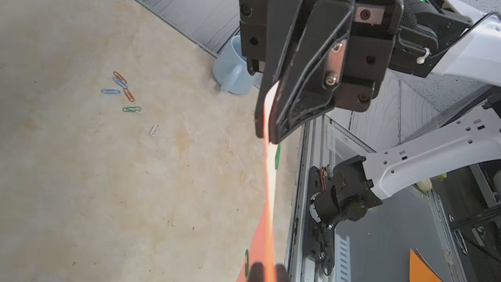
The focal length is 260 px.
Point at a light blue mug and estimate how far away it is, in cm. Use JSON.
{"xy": [234, 78], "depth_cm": 56.8}
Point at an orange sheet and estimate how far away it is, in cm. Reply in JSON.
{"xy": [425, 281], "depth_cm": 62.6}
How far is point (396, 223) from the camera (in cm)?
69.9
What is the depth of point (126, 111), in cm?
43.2
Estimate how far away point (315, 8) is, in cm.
14.3
